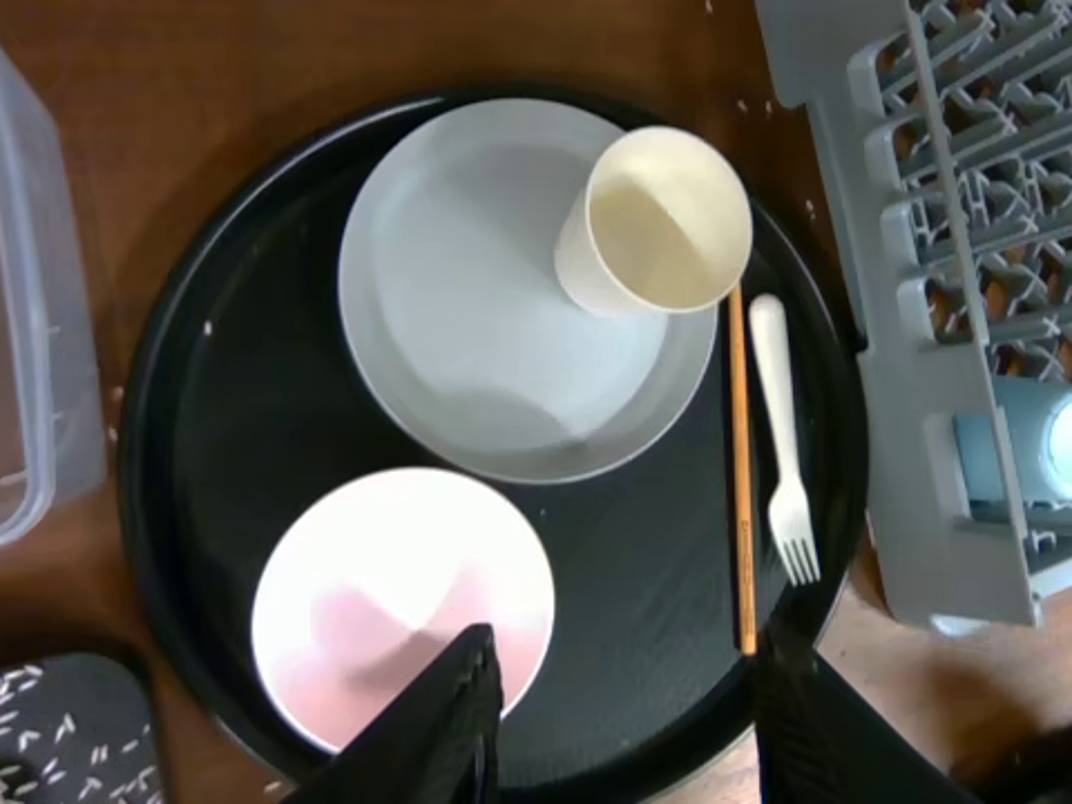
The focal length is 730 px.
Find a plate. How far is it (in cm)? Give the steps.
Location: (534, 389)
Endpoints: (425, 124), (605, 470)
Apparent span = √((605 - 425)² + (470 - 124)²) = 390 px
Physical span ≈ 18.6 cm
Distance from the camera = focal length × physical span / apparent span = 730 × 18.6 / 390 = 34.8 cm
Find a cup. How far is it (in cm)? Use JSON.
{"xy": [655, 244], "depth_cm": 35.1}
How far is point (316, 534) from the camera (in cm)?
29.1
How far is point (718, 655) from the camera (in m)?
0.394
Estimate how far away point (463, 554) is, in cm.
34.6
